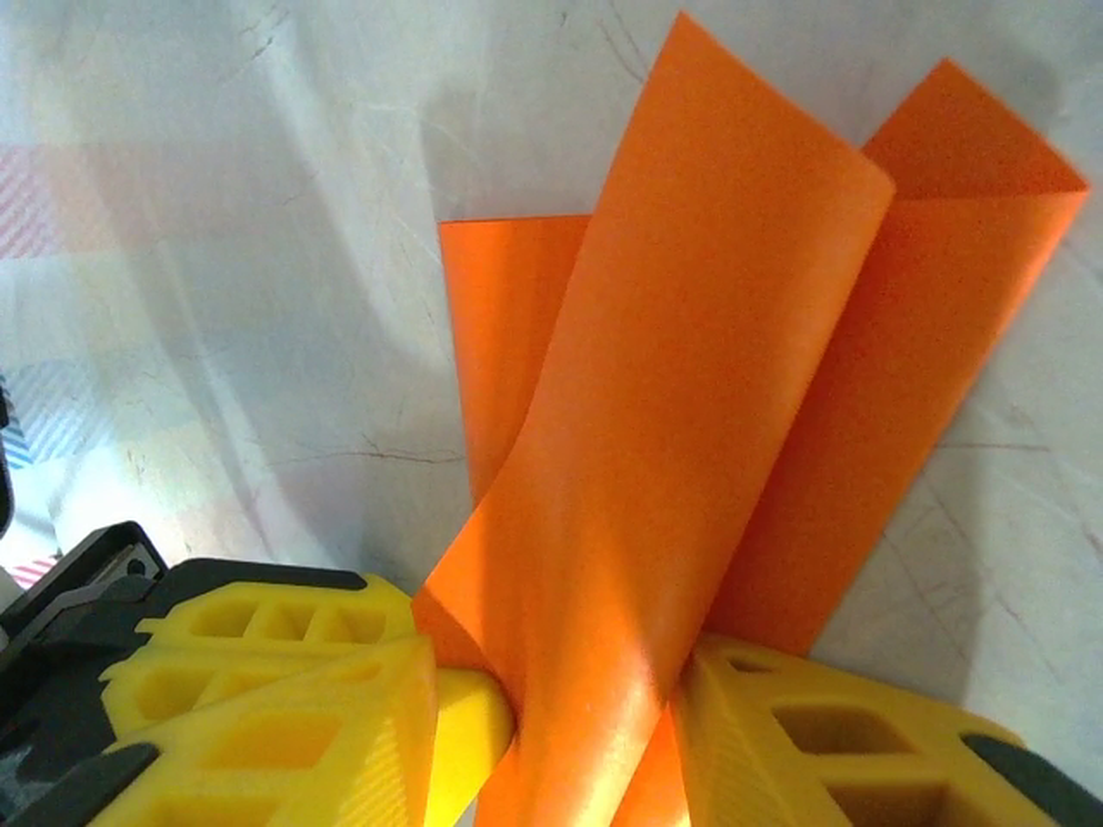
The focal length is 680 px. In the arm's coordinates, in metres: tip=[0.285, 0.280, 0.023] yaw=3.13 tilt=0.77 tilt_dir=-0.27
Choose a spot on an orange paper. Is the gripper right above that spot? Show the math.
Orange paper: at (736, 216)
Where the gripper would land: (584, 650)
Offset right in the picture ≈ 0.018 m
Offset up in the picture ≈ 0.060 m
Picture right, in the arm's axes = (cos(yaw), sin(yaw)) = (cos(3.13), sin(3.13)) = (-1.000, 0.012)
Picture up, in the arm's axes = (-sin(yaw), cos(yaw)) = (-0.012, -1.000)
Move = offset right × picture right + offset up × picture up = 0.018 × (-1.000, 0.012) + 0.060 × (-0.012, -1.000) = (-0.019, -0.060) m
New position = tip + move = (0.285, 0.280) + (-0.019, -0.060) = (0.266, 0.220) m
Length of the move = √((-0.019)² + (-0.060)²) = 0.063 m
Lined up (within 0.02 m)? 0.063 ≥ 0.02, so no
